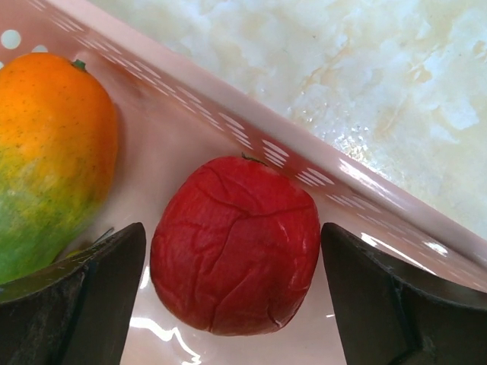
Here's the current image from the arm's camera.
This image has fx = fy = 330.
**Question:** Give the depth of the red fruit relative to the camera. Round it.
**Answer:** 10 cm.

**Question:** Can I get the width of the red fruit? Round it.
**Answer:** 6 cm.

